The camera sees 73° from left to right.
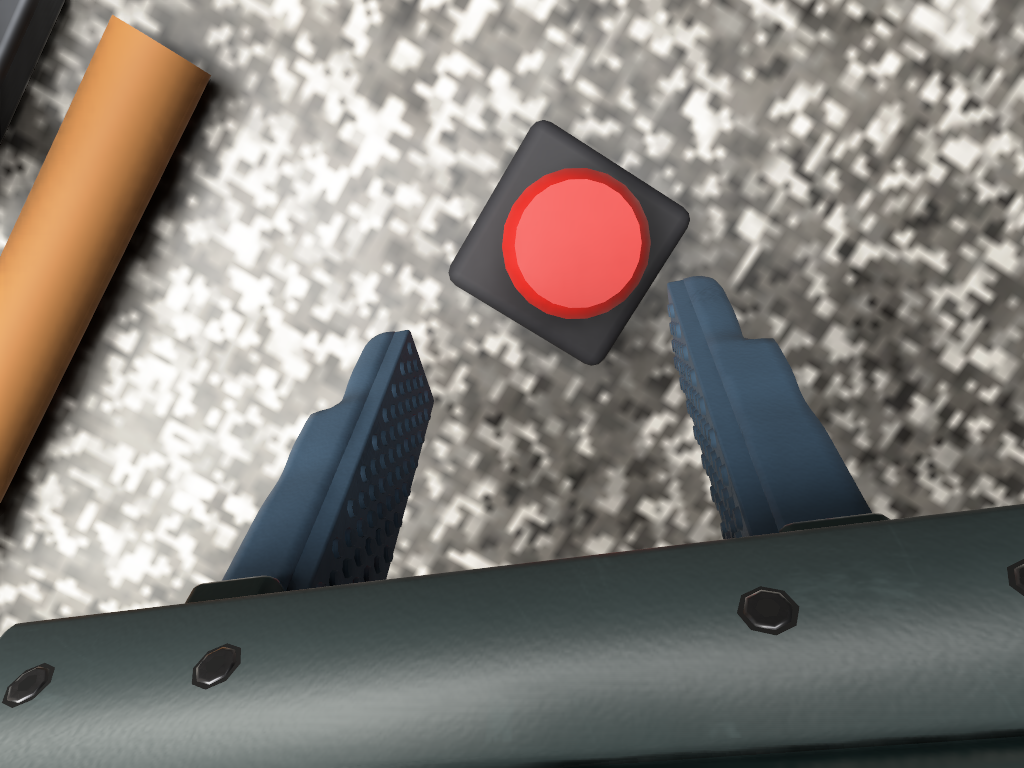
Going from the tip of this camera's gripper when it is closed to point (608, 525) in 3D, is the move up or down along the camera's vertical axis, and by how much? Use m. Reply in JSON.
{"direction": "down", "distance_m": 0.052}

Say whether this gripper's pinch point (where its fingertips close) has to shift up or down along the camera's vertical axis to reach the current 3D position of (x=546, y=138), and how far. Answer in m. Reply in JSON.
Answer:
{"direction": "up", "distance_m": 0.055}

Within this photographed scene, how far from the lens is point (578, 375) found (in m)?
0.199

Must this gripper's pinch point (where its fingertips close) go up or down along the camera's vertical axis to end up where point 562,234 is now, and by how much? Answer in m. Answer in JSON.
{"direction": "up", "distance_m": 0.027}

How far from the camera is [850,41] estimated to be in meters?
0.184

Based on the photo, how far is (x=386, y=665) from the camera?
0.061 meters

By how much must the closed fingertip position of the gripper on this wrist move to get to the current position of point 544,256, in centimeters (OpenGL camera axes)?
(0.1, 2.2, -1.0)

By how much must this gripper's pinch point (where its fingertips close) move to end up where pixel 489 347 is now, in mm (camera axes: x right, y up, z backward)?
(-13, 2, -45)

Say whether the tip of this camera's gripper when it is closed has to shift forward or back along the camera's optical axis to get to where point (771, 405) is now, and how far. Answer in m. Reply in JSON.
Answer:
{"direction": "back", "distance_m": 0.053}

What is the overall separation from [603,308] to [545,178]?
3.4 centimetres

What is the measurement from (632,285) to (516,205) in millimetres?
34

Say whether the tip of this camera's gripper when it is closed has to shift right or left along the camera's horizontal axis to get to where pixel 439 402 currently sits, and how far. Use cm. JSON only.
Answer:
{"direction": "left", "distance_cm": 2.8}

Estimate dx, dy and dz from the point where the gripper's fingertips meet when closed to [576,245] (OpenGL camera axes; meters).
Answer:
(0.008, 0.024, -0.010)

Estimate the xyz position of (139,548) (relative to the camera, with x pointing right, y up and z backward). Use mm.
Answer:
(-113, -50, -208)

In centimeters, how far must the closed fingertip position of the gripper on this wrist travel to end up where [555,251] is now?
2.5

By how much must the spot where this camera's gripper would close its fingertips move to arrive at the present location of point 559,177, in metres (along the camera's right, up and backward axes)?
(0.004, 0.040, -0.009)

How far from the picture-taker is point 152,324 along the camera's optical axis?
0.642 feet

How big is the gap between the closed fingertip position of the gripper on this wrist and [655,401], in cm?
6.2

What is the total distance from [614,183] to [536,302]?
0.109 feet

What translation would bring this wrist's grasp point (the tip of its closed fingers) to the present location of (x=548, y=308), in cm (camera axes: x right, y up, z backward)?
(0.2, 1.0, -1.5)
